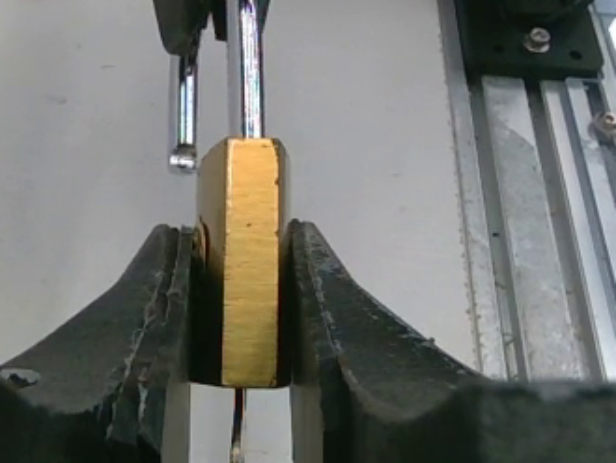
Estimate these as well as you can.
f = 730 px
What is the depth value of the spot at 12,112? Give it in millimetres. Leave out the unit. 326
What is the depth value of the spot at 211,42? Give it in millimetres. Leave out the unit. 362
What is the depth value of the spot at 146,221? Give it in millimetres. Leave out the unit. 307
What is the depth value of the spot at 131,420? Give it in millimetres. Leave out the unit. 65
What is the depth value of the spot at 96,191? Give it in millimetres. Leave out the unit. 311
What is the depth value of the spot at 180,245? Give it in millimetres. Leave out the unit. 126
